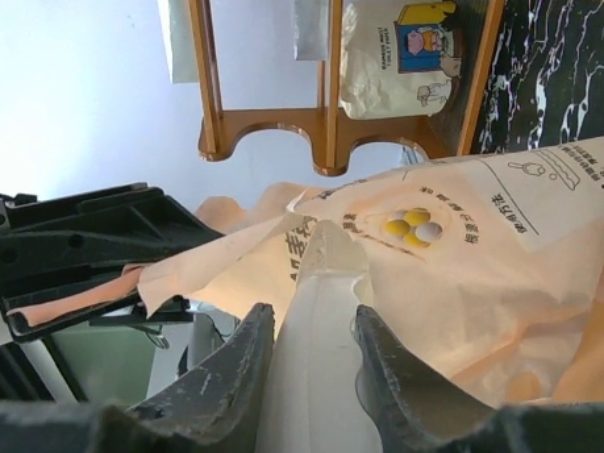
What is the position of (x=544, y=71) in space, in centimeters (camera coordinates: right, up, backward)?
(19.5, 12.5, -41.0)

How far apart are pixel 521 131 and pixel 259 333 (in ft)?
1.34

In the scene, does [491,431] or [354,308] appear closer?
[491,431]

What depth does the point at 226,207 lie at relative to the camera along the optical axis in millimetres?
293

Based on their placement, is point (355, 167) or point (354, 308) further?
point (355, 167)

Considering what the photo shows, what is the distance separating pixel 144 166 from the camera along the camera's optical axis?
888 millimetres

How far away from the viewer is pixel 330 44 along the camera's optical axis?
530 mm

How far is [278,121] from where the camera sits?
663 mm

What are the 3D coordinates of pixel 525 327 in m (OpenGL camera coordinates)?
(0.082, -0.037, -0.183)

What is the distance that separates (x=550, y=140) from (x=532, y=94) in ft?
0.17

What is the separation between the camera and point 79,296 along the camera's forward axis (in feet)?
0.85

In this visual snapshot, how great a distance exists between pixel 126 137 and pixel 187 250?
2.138 ft

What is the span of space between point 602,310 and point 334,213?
11.7cm

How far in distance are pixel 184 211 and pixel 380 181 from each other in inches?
4.63

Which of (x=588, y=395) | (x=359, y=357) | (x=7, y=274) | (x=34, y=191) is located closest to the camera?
(x=359, y=357)

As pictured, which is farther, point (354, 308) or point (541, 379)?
point (541, 379)

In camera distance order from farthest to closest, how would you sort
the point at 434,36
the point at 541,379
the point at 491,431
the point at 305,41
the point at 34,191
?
the point at 34,191
the point at 305,41
the point at 434,36
the point at 541,379
the point at 491,431

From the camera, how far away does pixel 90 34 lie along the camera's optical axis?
73.7 cm

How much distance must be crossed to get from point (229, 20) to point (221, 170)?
0.26 metres

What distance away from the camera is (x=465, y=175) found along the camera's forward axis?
211 mm

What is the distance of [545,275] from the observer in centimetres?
18.7

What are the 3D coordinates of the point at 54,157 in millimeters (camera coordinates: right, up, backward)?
(-406, 113, -867)

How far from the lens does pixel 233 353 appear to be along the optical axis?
0.335ft
